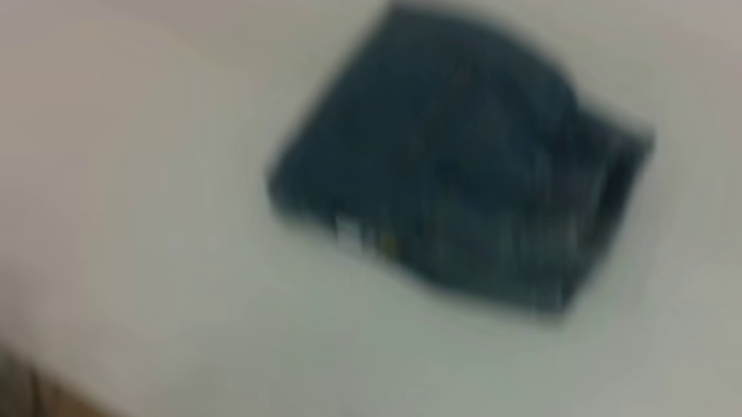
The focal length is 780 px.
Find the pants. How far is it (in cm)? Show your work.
Location: (451, 158)
Opposite edges: (327, 90), (615, 228)
Span in pixels = sqrt((615 - 327)**2 + (228 - 90)**2) = 319 px
Real span ~ 23.0 cm
Distance from the camera = focal length * real span / span in pixels = 780 * 23.0 / 319 = 56.2 cm
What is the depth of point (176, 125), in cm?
61.1
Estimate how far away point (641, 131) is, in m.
0.582
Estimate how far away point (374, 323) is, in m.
0.563
